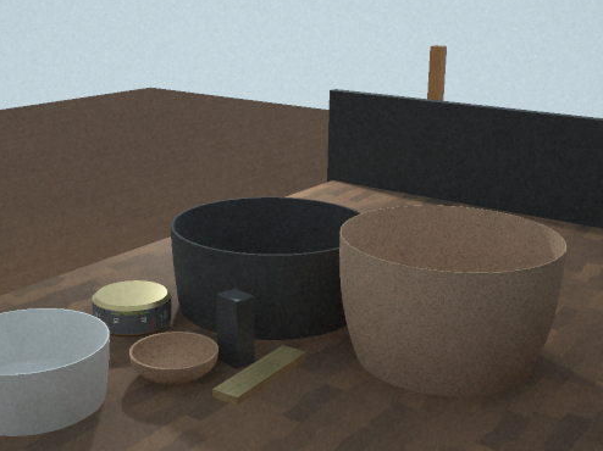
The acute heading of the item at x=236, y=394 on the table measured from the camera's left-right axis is 58 degrees.
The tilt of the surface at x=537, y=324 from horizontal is 82 degrees.
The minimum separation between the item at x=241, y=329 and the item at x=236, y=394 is 1.0 centimeters.
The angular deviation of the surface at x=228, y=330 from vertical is 0 degrees.
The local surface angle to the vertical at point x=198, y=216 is 2 degrees.
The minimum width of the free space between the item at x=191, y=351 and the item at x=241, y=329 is 0.7 centimeters.
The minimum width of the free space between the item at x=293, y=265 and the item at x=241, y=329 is 3.0 centimeters.
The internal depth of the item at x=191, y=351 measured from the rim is 2.1 centimeters.
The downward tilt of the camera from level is 17 degrees.
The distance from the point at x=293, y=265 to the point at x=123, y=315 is 18.6 centimeters.
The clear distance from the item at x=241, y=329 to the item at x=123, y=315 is 9.3 centimeters.
